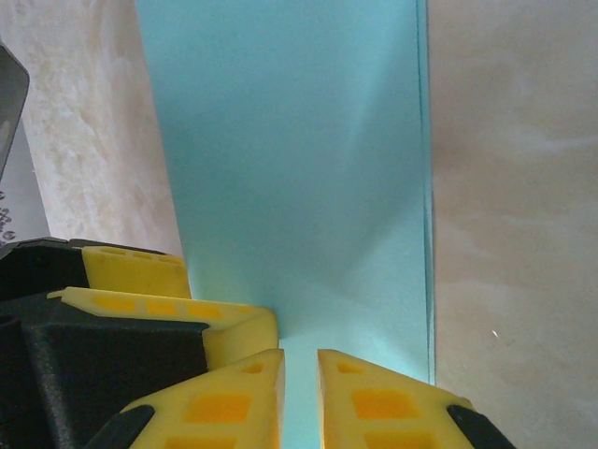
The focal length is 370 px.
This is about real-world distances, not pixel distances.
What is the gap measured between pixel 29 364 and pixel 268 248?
68 mm

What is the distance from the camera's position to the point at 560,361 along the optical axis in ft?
0.23

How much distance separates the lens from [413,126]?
8.0 centimetres

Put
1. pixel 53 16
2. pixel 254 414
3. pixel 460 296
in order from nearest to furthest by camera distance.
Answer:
pixel 254 414, pixel 460 296, pixel 53 16

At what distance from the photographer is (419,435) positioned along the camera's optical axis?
57 mm

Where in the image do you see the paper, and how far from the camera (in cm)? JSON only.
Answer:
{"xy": [299, 168], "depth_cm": 10.7}

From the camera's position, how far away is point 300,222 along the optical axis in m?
0.11

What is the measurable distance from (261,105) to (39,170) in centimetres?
46.1

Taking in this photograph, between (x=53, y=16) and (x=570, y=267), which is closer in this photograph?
(x=570, y=267)

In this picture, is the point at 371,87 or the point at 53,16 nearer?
the point at 371,87

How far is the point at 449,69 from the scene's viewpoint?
7.2 centimetres

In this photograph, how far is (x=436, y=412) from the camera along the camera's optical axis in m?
0.06

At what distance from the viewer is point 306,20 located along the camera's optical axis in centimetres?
9.2

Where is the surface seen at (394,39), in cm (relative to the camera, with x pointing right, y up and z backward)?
(2.0, 4.0, -7.8)

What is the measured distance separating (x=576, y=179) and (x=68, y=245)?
16.6cm

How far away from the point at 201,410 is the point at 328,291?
0.177 ft

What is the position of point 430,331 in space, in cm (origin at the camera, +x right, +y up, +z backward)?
(3.2, -2.5, -9.0)

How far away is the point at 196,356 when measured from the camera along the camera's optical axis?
3.52 inches
